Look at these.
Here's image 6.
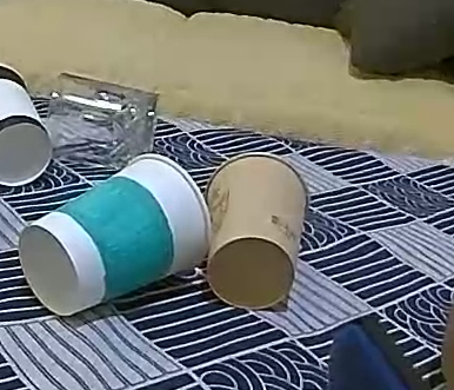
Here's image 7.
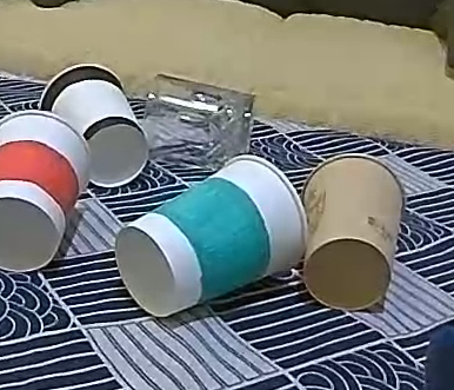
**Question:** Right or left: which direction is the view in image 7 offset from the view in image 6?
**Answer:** left

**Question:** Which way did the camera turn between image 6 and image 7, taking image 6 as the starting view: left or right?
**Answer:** left

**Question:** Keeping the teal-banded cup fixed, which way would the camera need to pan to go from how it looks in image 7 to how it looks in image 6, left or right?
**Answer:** right

